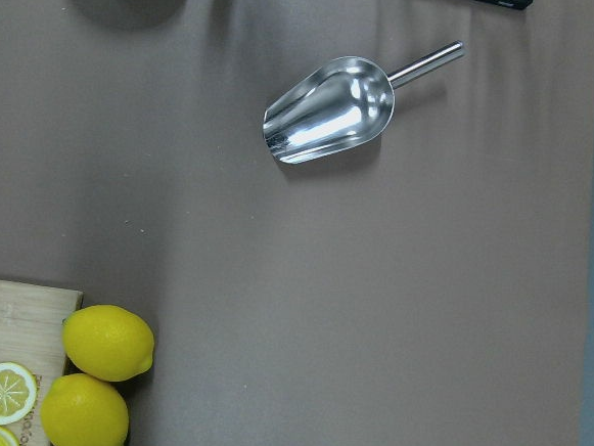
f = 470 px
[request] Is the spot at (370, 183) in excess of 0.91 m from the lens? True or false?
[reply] False
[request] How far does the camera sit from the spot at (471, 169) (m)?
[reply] Roughly 0.56 m
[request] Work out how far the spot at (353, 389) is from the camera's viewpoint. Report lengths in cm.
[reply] Roughly 52 cm
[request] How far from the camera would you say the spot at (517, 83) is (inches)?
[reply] Roughly 23 in
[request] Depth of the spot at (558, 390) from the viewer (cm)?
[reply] Roughly 55 cm
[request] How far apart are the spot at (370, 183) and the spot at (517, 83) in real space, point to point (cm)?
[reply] Roughly 23 cm
